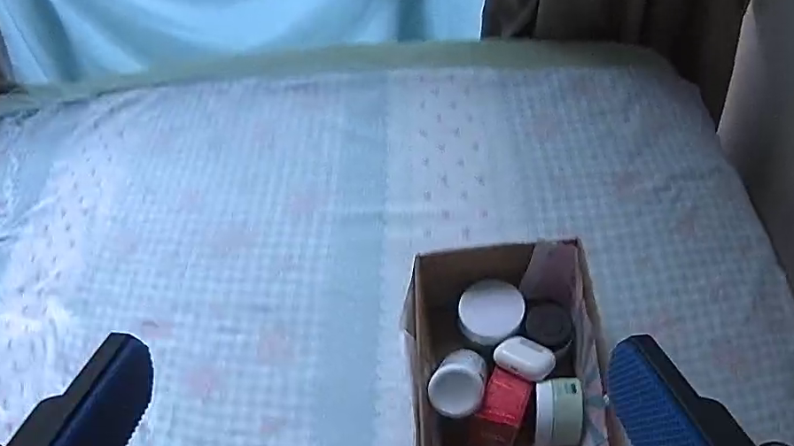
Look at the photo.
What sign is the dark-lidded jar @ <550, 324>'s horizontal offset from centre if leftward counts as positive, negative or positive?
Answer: Negative.
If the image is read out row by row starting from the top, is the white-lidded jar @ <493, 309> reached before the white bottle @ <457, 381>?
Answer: Yes.
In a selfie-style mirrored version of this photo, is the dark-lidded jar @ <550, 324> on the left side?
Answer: Yes.
